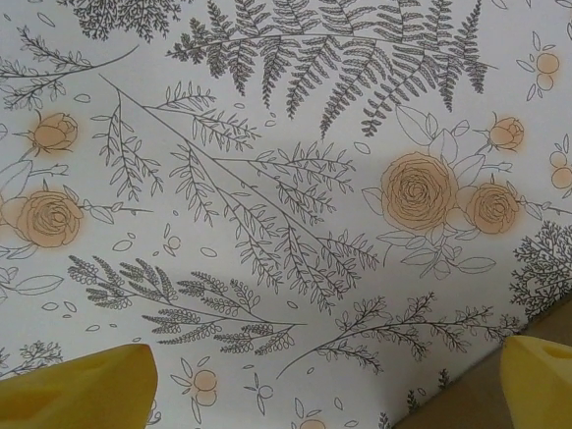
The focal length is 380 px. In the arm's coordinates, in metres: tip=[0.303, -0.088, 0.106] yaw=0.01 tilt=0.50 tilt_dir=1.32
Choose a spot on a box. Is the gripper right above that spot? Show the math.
Box: at (466, 420)
Spot straight below the gripper: (296, 296)
Gap right in the picture: about 0.071 m
Gap up in the picture: about -0.054 m
Picture right, in the arm's axes = (cos(yaw), sin(yaw)) = (cos(0.01), sin(0.01)) = (1.000, 0.010)
Picture up, in the arm's axes = (-sin(yaw), cos(yaw)) = (-0.010, 1.000)
Move = gap right * picture right + gap up * picture up = 0.071 * (1.000, 0.010) + (-0.054) * (-0.010, 1.000) = (0.072, -0.053) m
Goal = tip + move = (0.303, -0.088) + (0.072, -0.053) = (0.375, -0.141) m
Distance to move = sqrt(0.072^2 + (-0.053)^2) = 0.089 m
Lined up (within 0.02 m)? 0.089 >= 0.02, so no
